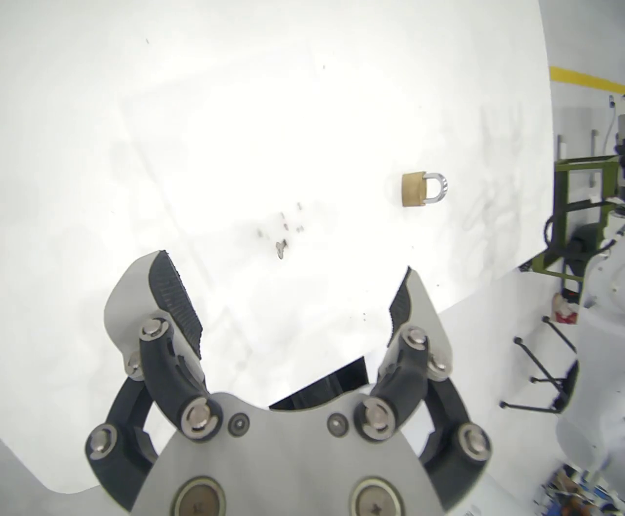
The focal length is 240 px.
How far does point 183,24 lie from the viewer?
19.9 cm

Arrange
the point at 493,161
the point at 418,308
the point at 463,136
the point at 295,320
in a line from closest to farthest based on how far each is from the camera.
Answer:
the point at 418,308 < the point at 295,320 < the point at 463,136 < the point at 493,161

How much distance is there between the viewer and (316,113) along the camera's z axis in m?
0.261

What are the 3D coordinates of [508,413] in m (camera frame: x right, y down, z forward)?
(2.025, 1.452, 2.040)

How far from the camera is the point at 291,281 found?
289 millimetres

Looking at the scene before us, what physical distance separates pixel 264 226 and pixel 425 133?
268 millimetres

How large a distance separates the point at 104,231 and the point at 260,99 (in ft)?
0.655

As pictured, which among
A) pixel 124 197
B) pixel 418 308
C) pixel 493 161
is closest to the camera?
pixel 418 308

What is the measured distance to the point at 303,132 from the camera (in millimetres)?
259

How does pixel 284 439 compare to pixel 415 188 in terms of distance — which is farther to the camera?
pixel 415 188

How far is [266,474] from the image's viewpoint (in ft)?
0.161

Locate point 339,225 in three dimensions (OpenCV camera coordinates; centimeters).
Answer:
(5.5, -4.6, 29.8)

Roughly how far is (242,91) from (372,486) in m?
0.293

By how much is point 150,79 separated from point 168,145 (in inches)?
2.28

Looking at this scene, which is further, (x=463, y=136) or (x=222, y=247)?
(x=463, y=136)

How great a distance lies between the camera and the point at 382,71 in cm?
28.0

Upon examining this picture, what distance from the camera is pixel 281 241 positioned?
27.3 cm

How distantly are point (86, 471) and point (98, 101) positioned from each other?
40.4 cm

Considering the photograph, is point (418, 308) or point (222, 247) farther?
point (222, 247)

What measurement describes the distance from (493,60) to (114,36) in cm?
52.4

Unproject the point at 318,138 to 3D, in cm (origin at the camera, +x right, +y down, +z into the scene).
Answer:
(2.6, -14.1, 26.6)

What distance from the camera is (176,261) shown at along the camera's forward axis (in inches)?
9.32

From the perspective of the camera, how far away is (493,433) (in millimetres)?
2021
